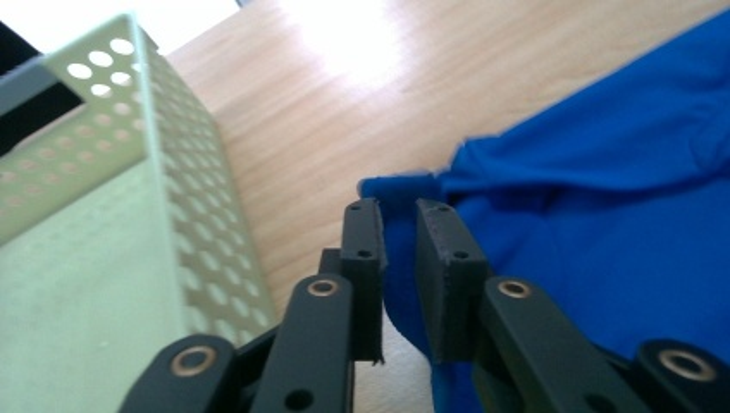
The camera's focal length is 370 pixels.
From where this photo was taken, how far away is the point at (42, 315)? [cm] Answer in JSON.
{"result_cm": 22.7}
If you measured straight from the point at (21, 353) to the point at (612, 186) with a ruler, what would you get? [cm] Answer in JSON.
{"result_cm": 32.1}
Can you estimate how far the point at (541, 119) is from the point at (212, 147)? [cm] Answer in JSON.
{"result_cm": 18.4}
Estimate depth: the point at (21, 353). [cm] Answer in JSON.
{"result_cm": 21.6}
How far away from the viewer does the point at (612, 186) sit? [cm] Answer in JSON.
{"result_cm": 15.0}
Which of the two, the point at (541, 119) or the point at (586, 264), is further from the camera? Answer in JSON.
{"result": "point at (541, 119)"}
